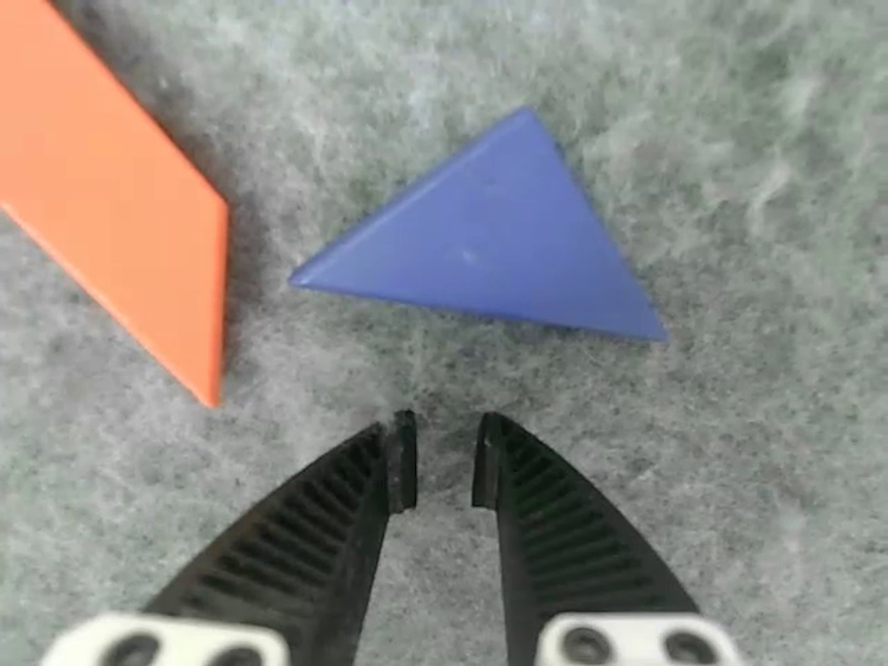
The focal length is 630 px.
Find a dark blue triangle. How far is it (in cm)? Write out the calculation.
Position in the image: (497, 236)
Opposite edges: (477, 312), (506, 118)
Apparent size = √((506 − 477)² + (312 − 118)²) = 196 px
True size ≈ 3.1 cm
Distance from the camera = focal length × true size / apparent size = 630 × 3.1 / 196 = 10.0 cm
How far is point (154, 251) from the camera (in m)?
0.10
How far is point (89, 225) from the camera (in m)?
0.10
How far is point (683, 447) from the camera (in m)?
0.13
